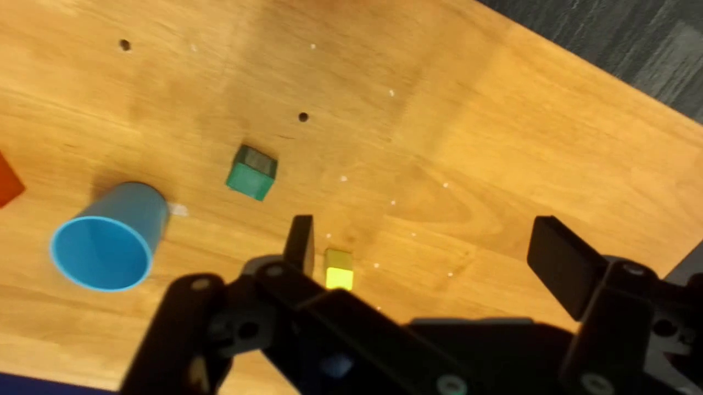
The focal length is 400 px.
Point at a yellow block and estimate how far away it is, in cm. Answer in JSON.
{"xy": [338, 258], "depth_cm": 45.2}
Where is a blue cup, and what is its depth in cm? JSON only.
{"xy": [106, 242], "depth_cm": 39.4}
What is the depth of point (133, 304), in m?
0.472
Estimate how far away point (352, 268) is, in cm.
47.2
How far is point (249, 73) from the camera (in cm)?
36.2
